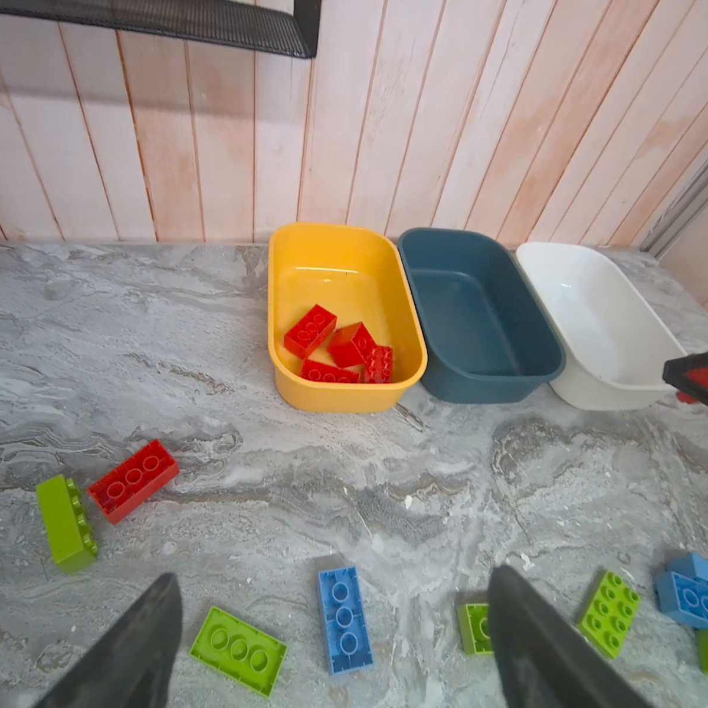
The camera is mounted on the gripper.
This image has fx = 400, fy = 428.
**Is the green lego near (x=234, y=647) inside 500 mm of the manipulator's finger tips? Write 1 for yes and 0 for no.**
1

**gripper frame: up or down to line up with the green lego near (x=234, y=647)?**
down

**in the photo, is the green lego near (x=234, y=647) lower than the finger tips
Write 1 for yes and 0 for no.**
1

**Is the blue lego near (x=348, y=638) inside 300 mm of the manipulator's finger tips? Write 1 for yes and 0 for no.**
1

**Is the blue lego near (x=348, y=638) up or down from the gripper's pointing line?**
down

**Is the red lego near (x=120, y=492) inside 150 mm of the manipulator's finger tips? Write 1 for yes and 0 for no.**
0

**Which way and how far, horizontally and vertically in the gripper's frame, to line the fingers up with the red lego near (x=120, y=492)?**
left 183 mm, down 157 mm

